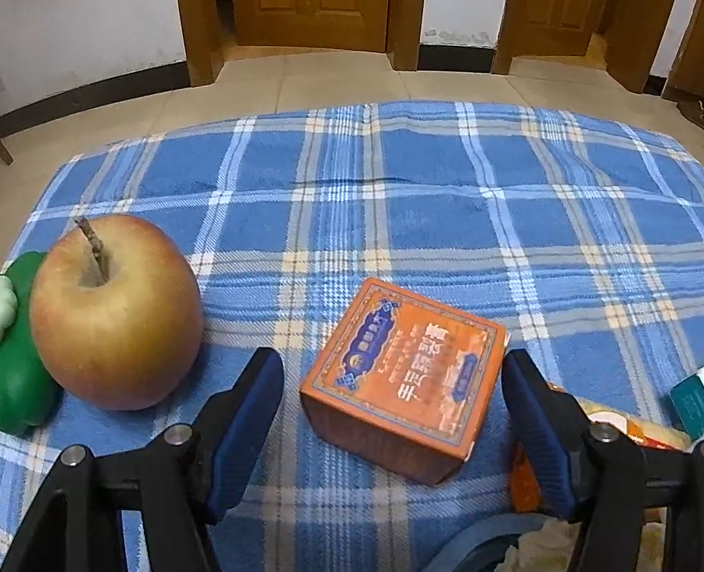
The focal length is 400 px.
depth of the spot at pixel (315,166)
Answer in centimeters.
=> 22.2cm
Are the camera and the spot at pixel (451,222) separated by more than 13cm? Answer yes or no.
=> Yes
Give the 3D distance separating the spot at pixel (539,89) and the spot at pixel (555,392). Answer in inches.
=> 71.9in
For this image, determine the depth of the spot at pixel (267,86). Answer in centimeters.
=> 145.1cm
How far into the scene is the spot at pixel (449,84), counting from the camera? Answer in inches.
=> 57.2in
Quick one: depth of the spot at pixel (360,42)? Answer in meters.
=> 1.609m
